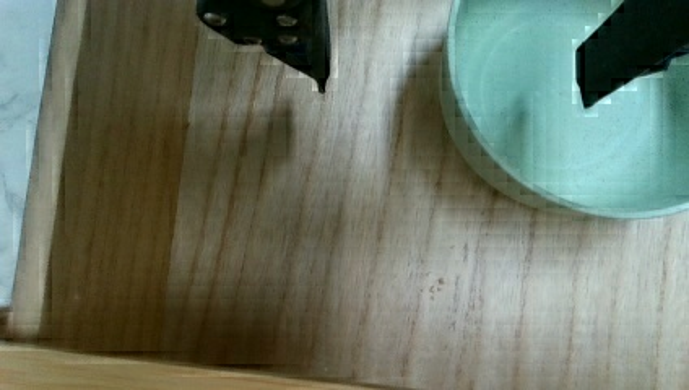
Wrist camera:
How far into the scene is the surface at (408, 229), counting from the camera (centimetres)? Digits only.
21.5
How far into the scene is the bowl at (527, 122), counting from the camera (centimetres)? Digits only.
21.7
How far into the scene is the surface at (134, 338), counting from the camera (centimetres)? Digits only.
18.4
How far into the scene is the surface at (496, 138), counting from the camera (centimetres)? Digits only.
21.6
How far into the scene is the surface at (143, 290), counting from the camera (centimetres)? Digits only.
18.9
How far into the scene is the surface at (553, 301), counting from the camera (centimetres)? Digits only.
21.1
